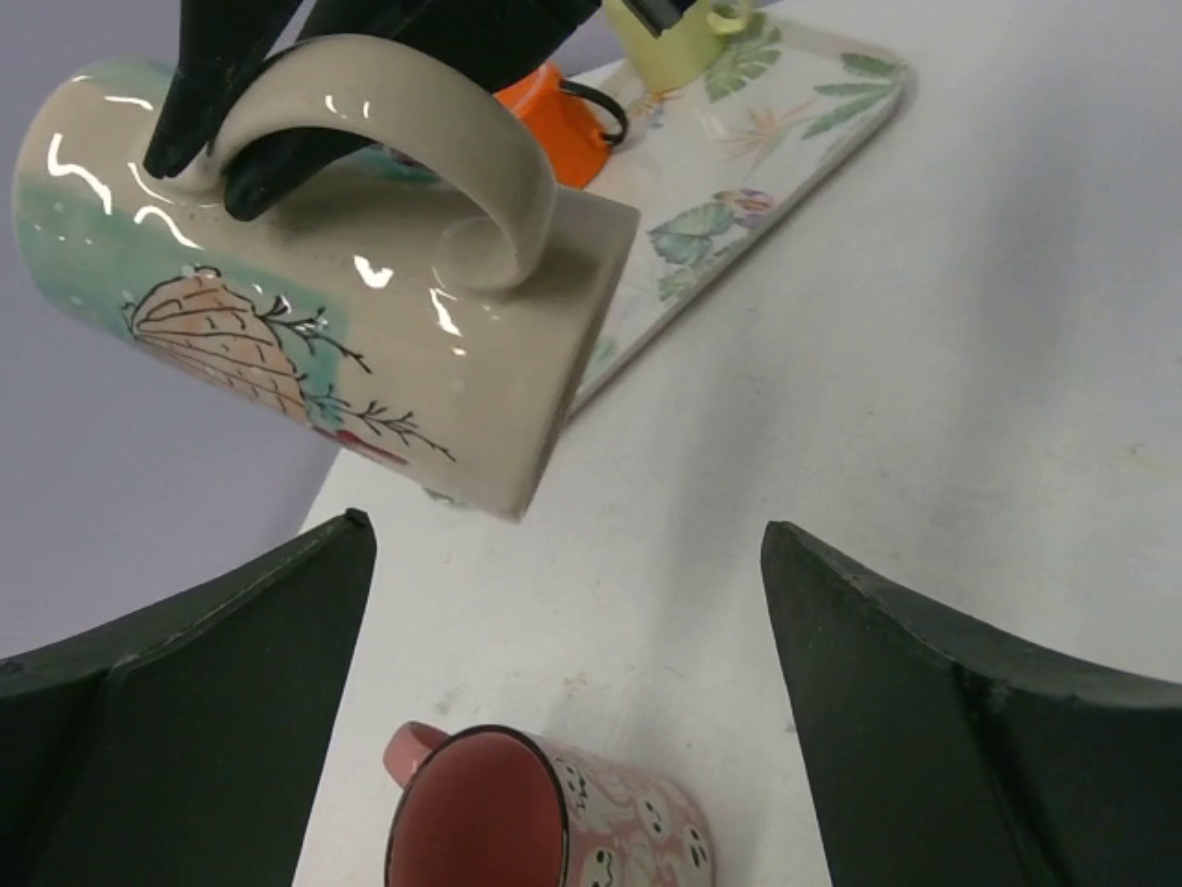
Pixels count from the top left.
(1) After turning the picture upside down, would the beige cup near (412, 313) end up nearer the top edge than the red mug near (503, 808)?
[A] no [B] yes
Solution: A
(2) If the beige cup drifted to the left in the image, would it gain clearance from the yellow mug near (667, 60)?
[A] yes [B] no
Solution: A
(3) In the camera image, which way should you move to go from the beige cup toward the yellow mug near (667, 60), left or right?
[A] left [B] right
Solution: B
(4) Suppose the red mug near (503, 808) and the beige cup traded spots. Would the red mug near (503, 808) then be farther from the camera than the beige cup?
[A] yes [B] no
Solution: B
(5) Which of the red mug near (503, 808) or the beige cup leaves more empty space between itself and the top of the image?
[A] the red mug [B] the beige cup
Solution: A
